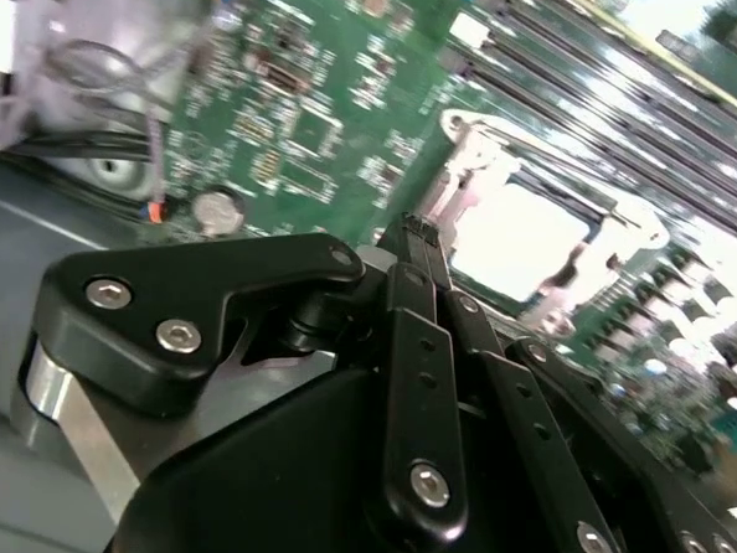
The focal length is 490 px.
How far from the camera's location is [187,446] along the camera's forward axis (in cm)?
6.6

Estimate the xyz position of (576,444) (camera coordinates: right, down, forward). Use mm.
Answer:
(44, 36, 103)

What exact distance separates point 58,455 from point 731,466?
0.289 metres

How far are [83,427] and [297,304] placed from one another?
4.8cm

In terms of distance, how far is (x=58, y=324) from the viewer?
0.069 m

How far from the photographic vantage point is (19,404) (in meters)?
0.079

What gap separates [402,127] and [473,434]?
0.127m

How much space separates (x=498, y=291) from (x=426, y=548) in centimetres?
15.9

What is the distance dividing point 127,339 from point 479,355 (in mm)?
67

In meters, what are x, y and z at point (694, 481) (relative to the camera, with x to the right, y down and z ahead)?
(0.167, 0.105, 0.250)

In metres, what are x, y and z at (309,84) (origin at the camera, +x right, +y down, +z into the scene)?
(-0.021, -0.070, 0.178)

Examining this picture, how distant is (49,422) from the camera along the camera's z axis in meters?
0.076

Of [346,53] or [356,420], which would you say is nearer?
[356,420]

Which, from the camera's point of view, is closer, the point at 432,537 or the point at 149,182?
the point at 432,537

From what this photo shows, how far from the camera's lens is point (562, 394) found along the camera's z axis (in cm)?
10.9

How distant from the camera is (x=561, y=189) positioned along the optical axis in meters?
0.187

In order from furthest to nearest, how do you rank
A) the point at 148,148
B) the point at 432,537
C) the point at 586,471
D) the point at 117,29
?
the point at 148,148 → the point at 117,29 → the point at 586,471 → the point at 432,537

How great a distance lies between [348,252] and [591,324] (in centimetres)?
15.2

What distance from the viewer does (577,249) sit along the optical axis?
0.195m

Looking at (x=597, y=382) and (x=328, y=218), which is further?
(x=597, y=382)

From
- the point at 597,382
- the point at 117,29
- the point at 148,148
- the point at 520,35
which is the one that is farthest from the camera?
the point at 597,382

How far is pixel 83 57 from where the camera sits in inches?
7.64

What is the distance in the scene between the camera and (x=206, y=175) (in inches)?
7.94
